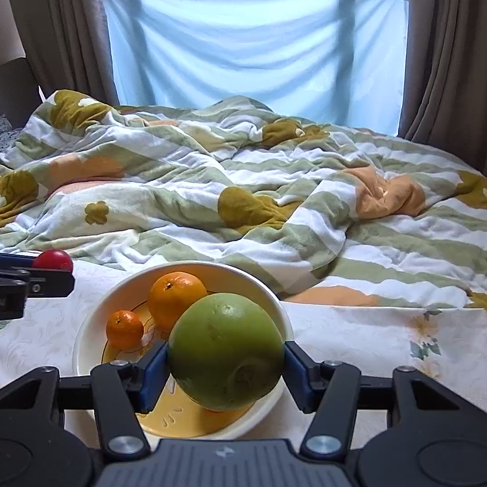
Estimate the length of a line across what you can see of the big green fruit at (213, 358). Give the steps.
True size ≈ 4.3 cm
Endpoints: (176, 380), (274, 323)
Size in the image = √((274 − 176)² + (380 − 323)²) = 113 px
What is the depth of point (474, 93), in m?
0.820
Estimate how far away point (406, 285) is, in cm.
53.2
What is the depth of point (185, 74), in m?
1.316
